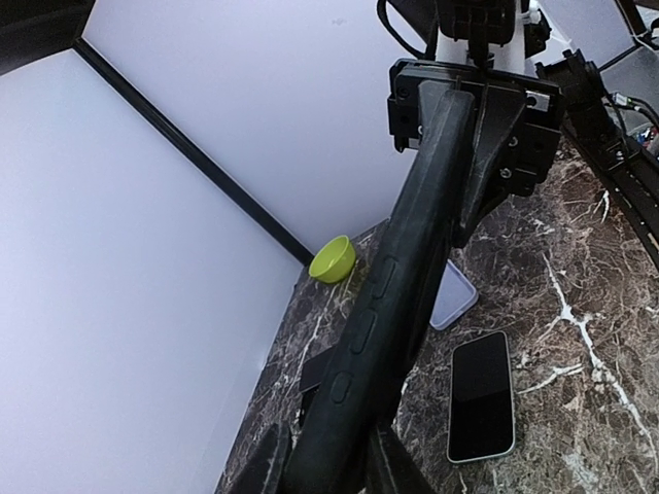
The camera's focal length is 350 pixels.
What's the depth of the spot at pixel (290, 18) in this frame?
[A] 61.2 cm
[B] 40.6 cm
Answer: [A]
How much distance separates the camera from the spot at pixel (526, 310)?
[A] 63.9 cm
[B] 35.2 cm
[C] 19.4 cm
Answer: [B]
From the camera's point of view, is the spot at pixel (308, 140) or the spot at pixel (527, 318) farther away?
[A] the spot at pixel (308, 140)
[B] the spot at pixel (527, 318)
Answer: [A]
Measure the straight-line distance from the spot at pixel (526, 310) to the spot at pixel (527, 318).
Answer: 1.2 cm.
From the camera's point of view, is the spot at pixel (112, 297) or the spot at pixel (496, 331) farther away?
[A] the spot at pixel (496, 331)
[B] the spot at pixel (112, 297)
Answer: [B]
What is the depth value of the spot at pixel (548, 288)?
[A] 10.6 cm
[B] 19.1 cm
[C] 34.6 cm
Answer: [C]
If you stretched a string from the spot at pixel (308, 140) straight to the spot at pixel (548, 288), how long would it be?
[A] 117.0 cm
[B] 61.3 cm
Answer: [B]
